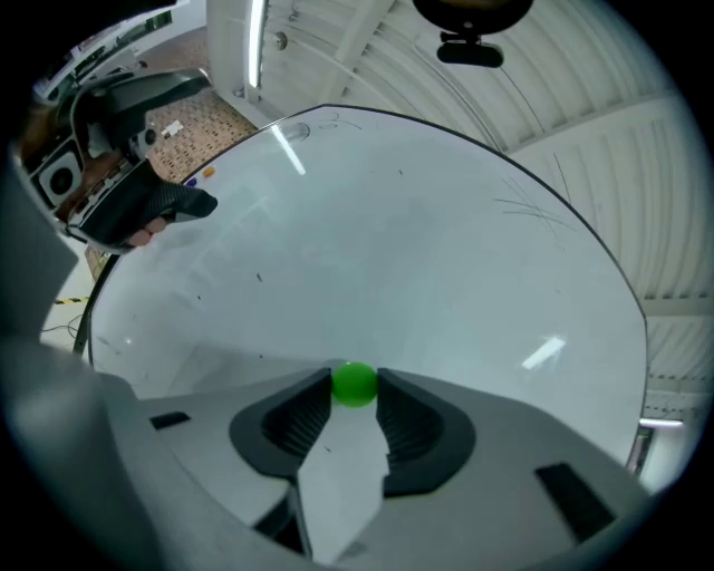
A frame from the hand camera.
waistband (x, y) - not visible
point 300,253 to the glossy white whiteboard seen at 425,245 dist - 0.113 meters
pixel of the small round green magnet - 354,385
